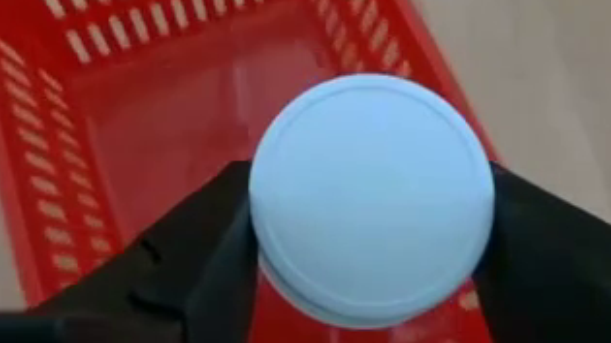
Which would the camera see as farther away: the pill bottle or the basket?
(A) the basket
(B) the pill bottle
A
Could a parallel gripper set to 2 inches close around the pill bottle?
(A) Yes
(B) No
A
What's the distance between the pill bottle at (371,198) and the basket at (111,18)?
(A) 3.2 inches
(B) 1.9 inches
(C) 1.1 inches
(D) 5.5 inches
D
